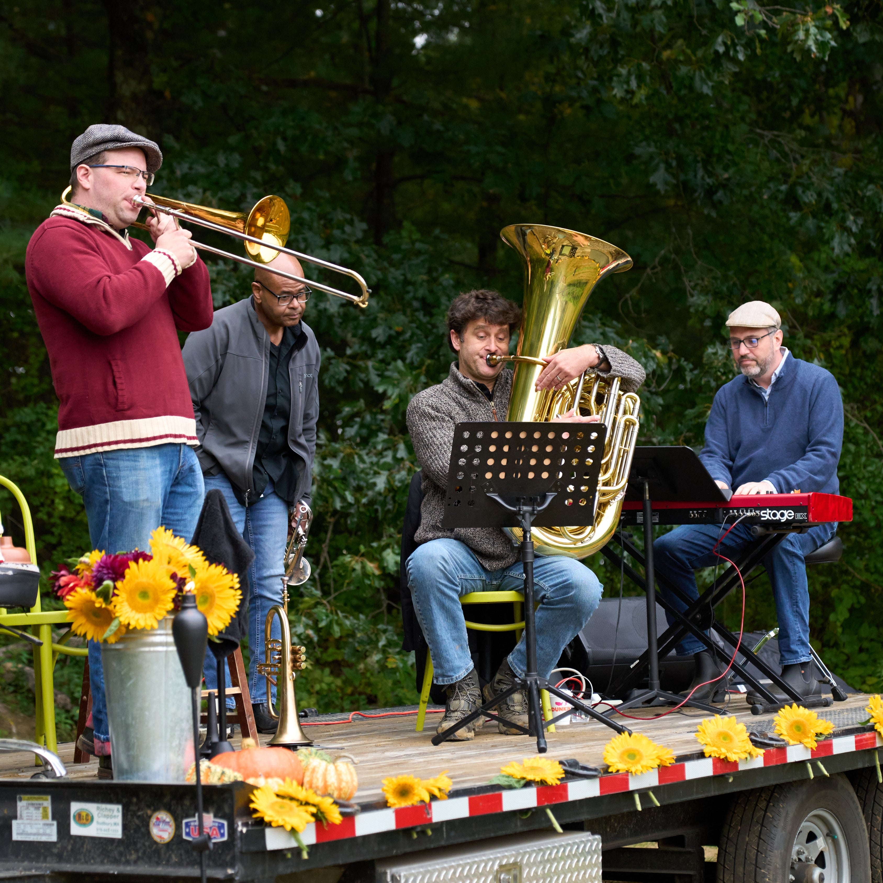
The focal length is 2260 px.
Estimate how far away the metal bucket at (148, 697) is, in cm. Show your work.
Edges: (166, 615), (182, 782)
Real size ~ 35.9 cm
Size in the image = sqrt((182 - 166)**2 + (782 - 615)**2) = 168 px
Depth = focal length * real size / size in the image = 2260 * 35.9 / 168 = 482.9 cm
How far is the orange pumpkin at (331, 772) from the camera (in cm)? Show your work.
Edges: (303, 774), (357, 774)
Real size ~ 10.7 cm
Size in the image = 357 - 303 = 54 px
Depth = focal length * real size / size in the image = 2260 * 10.7 / 54 = 447.8 cm
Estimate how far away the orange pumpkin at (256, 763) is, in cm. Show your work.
Edges: (210, 760), (303, 767)
Real size ~ 18.8 cm
Size in the image = sqrt((303 - 210)**2 + (767 - 760)**2) = 93 px
Depth = focal length * real size / size in the image = 2260 * 18.8 / 93 = 456.9 cm
